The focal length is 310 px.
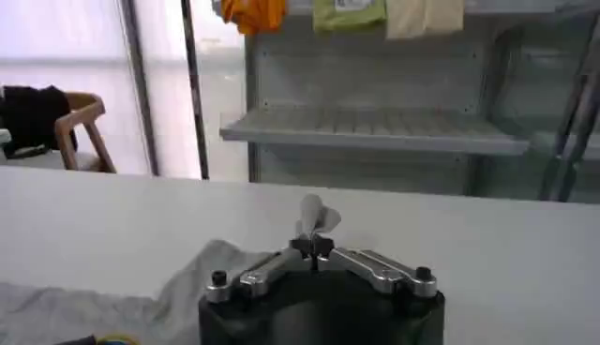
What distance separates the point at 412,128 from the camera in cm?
97.6

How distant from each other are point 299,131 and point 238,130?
19.1cm

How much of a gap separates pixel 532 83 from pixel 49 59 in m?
2.294

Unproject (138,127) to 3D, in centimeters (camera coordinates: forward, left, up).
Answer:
(176.6, 94.6, 28.9)

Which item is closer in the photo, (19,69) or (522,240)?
(522,240)

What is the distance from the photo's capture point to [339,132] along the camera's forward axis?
0.940m

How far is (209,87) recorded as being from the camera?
4.894 feet

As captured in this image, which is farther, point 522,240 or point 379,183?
point 379,183

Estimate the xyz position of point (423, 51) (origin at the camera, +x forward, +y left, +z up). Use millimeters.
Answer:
(1142, -443, 471)

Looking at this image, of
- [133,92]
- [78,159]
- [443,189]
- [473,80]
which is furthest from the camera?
[133,92]

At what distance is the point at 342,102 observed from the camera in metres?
1.262

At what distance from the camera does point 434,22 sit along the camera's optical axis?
2.575ft

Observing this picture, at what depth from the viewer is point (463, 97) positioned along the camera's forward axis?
1.175 m

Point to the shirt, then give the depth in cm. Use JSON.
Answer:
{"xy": [103, 307], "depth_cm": 22.2}

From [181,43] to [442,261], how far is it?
5.343ft

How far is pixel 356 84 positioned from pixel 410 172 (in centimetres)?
41.7

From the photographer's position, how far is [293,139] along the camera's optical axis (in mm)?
948

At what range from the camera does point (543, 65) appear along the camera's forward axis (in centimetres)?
91.3
